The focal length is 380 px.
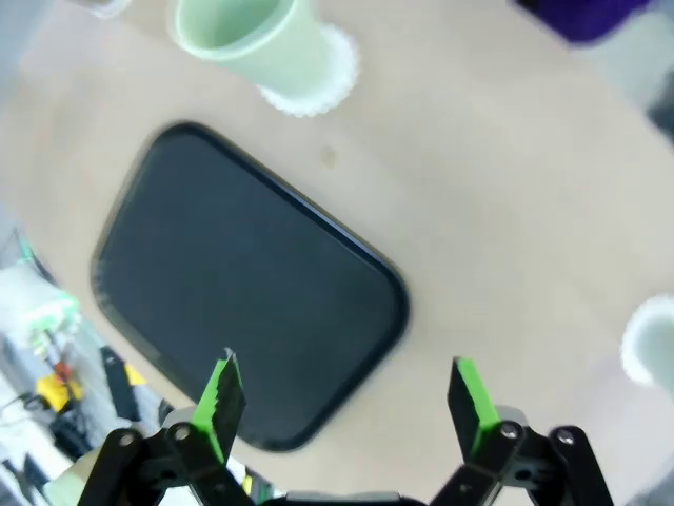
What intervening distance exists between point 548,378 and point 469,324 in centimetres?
10.6

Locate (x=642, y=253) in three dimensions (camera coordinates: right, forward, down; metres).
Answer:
(0.295, 0.295, -0.009)

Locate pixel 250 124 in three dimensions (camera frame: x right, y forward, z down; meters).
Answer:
(-0.092, 0.355, -0.137)

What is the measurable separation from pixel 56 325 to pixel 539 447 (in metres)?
0.816

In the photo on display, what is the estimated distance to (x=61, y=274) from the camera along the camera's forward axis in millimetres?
435

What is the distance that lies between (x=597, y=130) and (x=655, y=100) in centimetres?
120.9

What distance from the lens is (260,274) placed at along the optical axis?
371mm

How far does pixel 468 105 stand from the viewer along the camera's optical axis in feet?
1.026

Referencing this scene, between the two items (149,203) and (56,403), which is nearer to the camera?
(149,203)

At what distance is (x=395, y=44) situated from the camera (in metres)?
0.317

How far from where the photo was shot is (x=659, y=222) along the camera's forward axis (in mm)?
287

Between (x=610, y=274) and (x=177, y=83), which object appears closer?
(x=610, y=274)

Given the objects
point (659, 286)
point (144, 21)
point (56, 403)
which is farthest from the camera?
point (56, 403)

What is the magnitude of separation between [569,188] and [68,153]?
59.2 centimetres

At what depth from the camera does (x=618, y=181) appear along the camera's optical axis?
29.2cm

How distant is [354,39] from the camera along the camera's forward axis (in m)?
0.323

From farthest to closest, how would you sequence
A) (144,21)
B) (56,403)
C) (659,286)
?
(56,403) > (144,21) > (659,286)

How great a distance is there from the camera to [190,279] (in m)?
0.388

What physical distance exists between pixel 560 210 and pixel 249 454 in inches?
17.05

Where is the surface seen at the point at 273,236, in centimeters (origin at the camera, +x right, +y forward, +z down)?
(-6.7, 36.3, -2.5)

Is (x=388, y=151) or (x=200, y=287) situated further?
(x=200, y=287)

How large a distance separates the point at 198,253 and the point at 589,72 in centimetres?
43.5

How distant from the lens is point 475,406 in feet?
0.340
